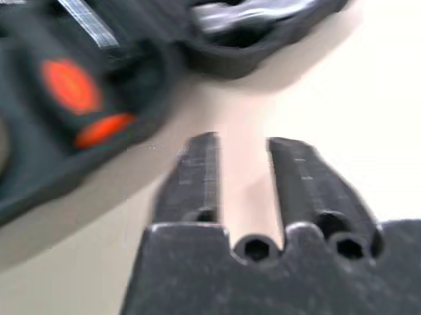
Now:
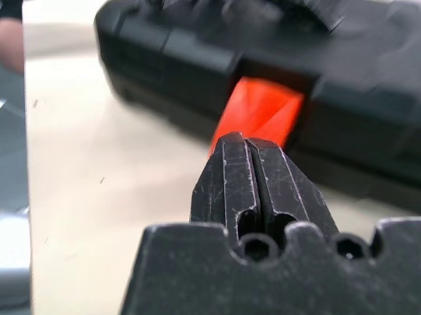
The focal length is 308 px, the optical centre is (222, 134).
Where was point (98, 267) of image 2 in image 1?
out of view
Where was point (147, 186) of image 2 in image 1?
out of view
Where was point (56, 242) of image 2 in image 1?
out of view
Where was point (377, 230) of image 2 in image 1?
on the gripper
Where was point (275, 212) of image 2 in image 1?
on the gripper
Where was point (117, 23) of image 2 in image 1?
out of view
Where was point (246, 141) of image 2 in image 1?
on the gripper
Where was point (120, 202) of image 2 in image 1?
out of view
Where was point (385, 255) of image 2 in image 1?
on the gripper
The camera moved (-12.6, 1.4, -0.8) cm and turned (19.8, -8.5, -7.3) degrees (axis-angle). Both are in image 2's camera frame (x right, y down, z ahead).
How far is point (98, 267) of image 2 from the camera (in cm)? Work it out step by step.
Same point in image 1: out of view, so can't triangulate
Depth ~ 13.6 cm
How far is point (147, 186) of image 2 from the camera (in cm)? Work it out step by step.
Same point in image 1: out of view, so can't triangulate
Depth ~ 16.7 cm
